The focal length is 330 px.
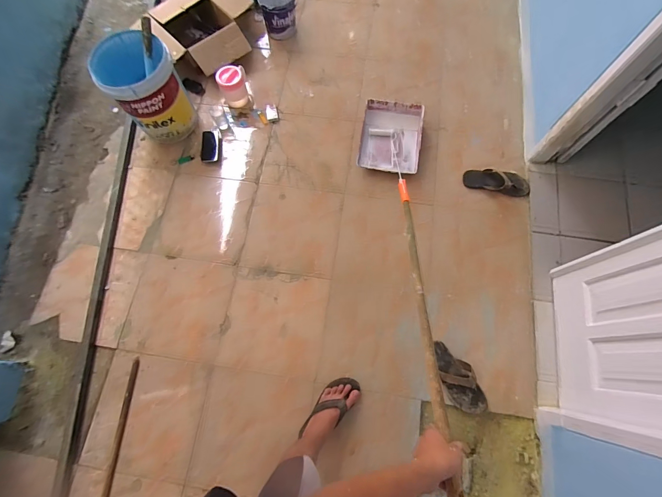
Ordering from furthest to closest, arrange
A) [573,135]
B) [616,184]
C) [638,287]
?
[616,184]
[573,135]
[638,287]

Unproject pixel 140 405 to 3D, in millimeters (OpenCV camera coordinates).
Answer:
(-720, 592, 1254)

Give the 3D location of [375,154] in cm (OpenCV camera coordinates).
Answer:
(20.9, -44.1, 155.7)

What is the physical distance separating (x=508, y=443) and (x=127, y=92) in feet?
6.47

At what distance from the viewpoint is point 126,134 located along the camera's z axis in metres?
1.65

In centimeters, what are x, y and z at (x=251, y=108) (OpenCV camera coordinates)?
(-41.2, -72.2, 171.0)

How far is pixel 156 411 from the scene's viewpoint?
1.25 meters

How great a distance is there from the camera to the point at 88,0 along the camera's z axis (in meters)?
2.00

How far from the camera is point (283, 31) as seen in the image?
179.0 cm

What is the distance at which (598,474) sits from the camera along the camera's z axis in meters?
0.97

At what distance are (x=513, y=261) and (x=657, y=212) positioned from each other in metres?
0.69

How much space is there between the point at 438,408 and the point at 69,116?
2165mm

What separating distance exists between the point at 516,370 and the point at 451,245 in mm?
541

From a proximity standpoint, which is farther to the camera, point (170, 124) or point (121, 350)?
point (170, 124)

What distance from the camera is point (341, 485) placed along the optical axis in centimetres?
39.4

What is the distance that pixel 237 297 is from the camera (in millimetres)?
1389

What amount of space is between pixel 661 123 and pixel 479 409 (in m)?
1.55

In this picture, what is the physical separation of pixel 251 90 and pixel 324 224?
86.0 cm

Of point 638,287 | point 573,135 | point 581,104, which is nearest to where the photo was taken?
point 638,287

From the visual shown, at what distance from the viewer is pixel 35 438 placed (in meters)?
1.23

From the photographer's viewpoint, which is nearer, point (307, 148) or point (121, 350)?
point (121, 350)

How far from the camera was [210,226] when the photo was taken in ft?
5.00

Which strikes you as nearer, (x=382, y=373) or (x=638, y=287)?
(x=638, y=287)
